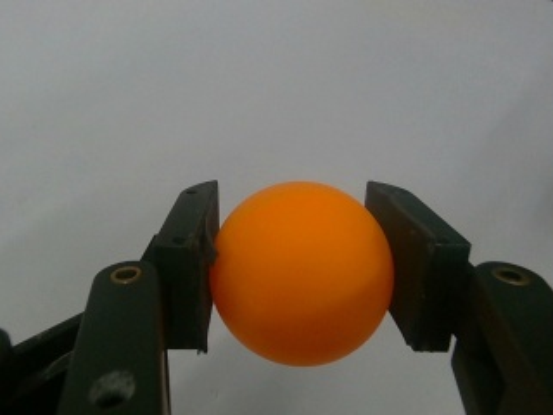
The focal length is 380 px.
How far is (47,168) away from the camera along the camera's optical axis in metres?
0.173

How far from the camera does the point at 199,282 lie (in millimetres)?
78

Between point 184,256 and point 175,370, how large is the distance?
100mm

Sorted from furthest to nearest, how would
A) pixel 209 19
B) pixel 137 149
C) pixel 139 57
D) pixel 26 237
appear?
pixel 209 19
pixel 139 57
pixel 137 149
pixel 26 237

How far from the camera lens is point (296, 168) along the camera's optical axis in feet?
0.672

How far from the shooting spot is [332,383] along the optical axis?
167 mm

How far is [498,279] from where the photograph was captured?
0.241ft

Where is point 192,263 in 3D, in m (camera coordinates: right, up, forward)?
(-0.017, -0.012, 0.076)

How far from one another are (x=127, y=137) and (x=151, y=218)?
4.7 centimetres

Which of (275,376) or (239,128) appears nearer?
(275,376)

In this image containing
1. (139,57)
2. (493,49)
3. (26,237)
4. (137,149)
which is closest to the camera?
(26,237)

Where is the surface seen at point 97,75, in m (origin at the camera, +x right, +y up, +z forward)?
(-0.098, 0.072, 0.199)

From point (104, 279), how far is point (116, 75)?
0.167 meters

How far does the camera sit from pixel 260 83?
8.72 inches

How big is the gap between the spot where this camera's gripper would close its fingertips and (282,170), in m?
0.093

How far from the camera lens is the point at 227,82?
0.217m

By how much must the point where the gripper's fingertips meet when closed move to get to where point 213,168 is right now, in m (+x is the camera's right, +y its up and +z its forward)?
(-0.036, 0.022, 0.082)

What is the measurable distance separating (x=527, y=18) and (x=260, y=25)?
216 mm

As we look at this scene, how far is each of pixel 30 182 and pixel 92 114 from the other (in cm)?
4.6

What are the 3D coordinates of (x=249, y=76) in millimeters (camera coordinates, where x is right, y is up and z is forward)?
(-16, 77, 222)

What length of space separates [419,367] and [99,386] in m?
0.167

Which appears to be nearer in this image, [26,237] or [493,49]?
[26,237]

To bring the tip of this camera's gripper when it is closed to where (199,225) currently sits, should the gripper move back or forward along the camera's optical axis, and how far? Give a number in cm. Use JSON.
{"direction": "back", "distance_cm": 2.7}

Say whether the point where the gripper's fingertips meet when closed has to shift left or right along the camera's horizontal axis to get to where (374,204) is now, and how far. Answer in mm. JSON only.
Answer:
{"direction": "right", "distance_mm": 24}

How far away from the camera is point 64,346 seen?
0.067 m

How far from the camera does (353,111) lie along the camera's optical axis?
0.229m

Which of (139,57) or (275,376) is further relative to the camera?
(139,57)
